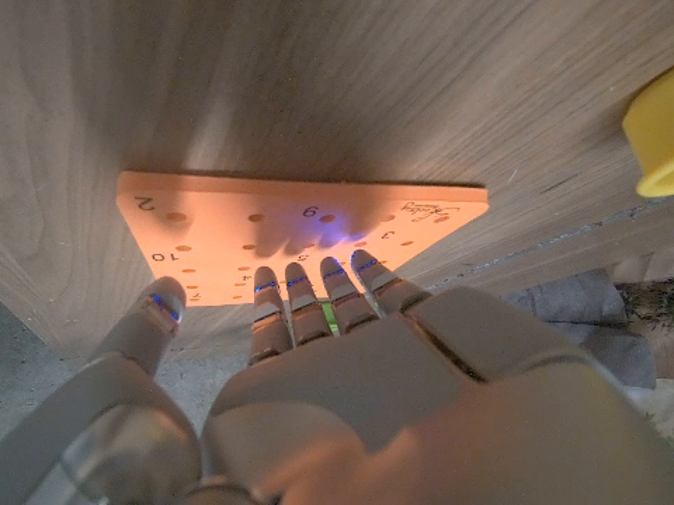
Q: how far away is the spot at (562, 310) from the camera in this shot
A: 566 millimeters.
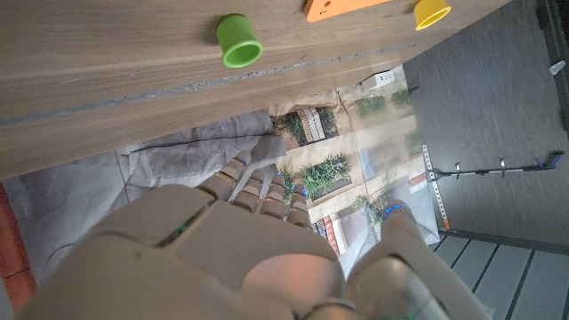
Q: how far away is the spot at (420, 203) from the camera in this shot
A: 1046 millimeters.
